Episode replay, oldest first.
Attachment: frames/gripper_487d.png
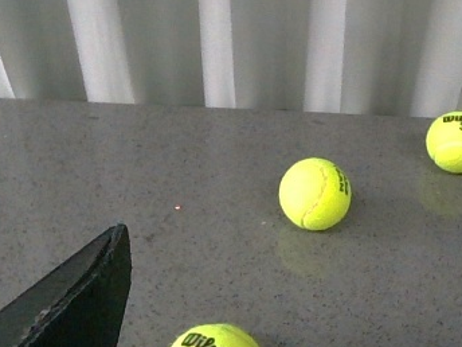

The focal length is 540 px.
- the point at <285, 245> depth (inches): 19.4
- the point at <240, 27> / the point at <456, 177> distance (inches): 12.0
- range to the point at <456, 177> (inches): 22.8
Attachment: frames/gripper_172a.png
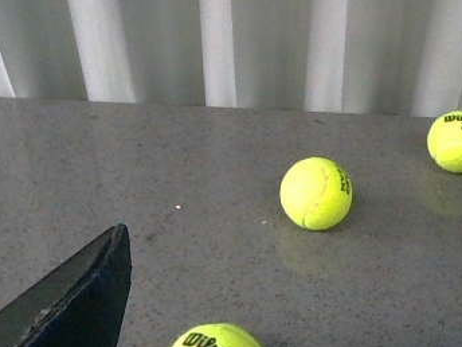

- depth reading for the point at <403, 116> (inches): 27.3
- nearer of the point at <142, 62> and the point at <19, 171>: point at <19, 171>
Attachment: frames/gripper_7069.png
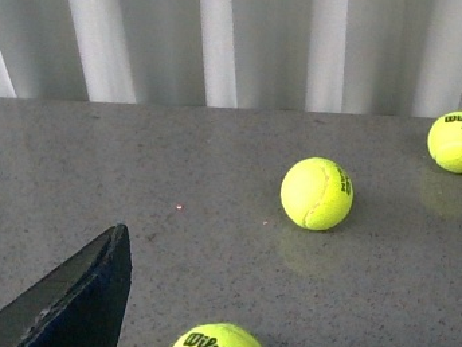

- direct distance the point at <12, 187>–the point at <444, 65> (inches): 20.1
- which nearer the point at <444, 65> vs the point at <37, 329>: point at <37, 329>
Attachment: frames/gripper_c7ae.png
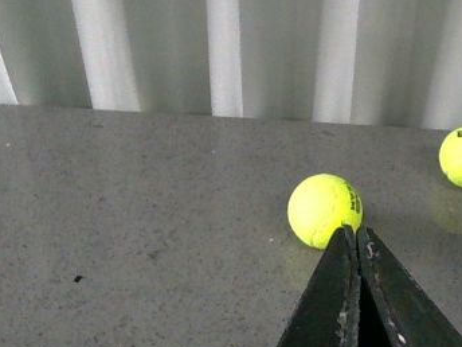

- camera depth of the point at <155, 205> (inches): 21.7
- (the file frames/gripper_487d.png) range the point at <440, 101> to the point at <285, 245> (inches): 12.9
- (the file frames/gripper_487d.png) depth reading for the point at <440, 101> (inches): 26.4
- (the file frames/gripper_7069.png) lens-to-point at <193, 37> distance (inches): 26.8
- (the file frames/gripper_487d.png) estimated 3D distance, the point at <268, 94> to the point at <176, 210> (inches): 9.8
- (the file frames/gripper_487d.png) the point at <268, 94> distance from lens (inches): 28.2
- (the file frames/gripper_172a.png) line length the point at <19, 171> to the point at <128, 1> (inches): 9.0
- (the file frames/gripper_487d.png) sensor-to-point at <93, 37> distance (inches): 26.5
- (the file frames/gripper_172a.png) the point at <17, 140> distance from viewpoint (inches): 25.6
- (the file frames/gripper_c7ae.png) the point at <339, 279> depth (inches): 3.2
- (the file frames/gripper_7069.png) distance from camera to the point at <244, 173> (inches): 23.2
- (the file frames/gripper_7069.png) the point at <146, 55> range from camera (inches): 27.4
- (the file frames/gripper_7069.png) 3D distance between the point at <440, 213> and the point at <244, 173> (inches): 8.2
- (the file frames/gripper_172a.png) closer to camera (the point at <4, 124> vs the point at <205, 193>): point at <205, 193>
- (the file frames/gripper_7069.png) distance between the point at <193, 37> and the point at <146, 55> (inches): 2.6
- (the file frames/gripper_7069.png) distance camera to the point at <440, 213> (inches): 20.7
